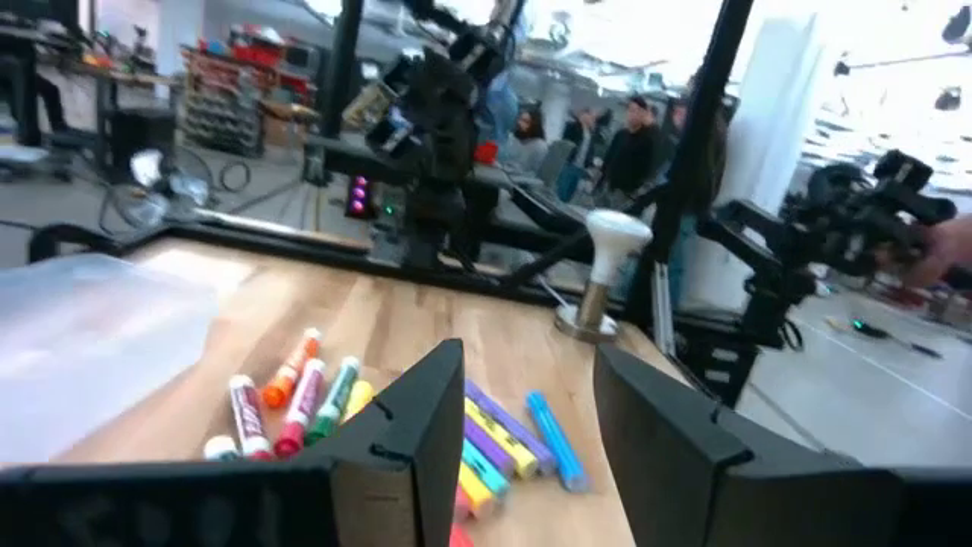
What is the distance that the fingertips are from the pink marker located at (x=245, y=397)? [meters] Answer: 0.269 meters
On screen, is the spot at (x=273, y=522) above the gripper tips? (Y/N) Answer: N
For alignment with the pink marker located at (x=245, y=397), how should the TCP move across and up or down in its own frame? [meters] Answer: left by 0.167 meters, down by 0.123 meters
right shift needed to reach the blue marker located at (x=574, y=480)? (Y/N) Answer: Y
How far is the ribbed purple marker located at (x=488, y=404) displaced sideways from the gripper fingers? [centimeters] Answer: left by 1.3 centimeters
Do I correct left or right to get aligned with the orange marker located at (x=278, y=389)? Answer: left
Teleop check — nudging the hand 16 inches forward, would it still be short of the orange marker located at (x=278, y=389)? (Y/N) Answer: N
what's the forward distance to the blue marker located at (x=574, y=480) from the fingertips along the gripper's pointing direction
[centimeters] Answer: 15.8 centimeters
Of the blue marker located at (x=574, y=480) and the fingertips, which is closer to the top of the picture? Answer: the fingertips
